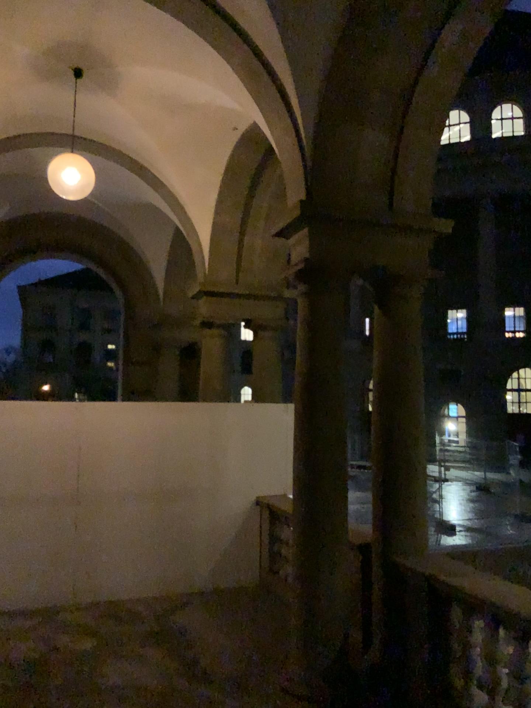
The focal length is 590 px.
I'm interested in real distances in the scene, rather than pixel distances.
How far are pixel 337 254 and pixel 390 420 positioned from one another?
4.37 ft

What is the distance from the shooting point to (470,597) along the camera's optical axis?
3.55 m

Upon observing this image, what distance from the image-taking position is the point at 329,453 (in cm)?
420

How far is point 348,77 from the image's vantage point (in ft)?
13.6

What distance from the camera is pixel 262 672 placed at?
4.44m

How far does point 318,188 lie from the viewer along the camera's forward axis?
4.31m

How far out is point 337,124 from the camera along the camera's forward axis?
4273 mm

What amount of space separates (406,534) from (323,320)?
168 cm

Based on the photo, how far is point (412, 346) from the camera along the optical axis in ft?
14.8

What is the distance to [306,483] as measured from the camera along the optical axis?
4.18m

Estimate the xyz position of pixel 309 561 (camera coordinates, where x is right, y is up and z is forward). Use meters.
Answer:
(0.32, -1.50, 4.12)

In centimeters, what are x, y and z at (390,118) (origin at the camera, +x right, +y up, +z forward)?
(94, 169, 441)

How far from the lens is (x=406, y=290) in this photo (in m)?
4.52

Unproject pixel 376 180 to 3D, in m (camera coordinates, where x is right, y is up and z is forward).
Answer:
(0.85, 1.27, 4.51)
